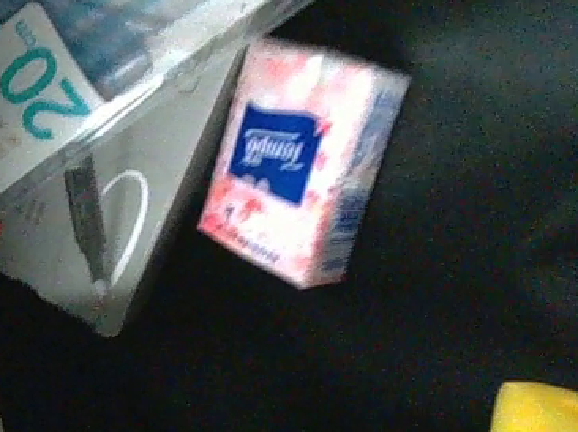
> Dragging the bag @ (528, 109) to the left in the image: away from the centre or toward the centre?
toward the centre
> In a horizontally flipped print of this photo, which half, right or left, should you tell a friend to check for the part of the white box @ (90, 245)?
right
